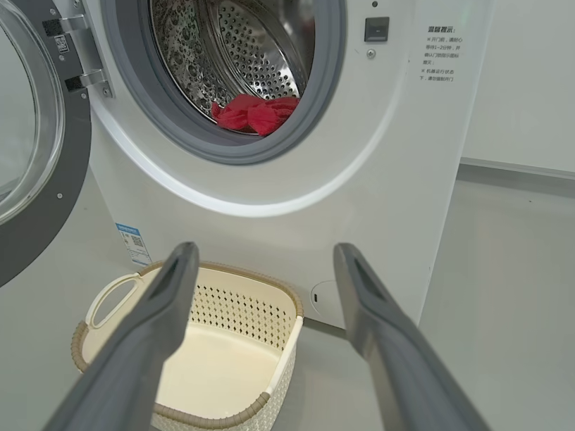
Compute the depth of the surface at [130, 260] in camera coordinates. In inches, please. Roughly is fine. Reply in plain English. Seen from the camera, the surface at [130, 260] lies at a depth of 31 in.
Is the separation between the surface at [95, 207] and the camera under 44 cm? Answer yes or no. no
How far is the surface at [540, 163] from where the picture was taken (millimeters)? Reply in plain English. In this image, the depth of the surface at [540, 163] is roughly 881 mm.
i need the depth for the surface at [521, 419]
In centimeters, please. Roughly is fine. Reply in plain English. From where the picture was taken, the surface at [521, 419] is about 47 cm away.
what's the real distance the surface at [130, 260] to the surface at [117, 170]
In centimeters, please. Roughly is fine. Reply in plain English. As the crow flies, the surface at [130, 260] to the surface at [117, 170] is 29 cm.
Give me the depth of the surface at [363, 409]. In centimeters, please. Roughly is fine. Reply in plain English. Measured from the camera, the surface at [363, 409] is 49 cm away.
